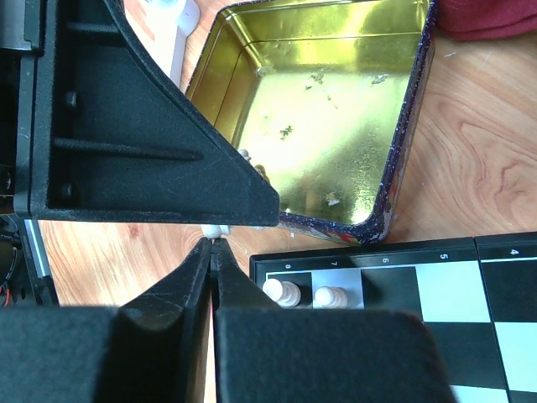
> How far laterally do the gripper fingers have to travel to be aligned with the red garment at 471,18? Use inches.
6.4 in to the right
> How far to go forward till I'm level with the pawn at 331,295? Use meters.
0.011 m
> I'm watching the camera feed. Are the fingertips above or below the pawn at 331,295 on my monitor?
above
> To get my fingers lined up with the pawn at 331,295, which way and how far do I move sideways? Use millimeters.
66 mm to the right
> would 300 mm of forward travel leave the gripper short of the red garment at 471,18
no
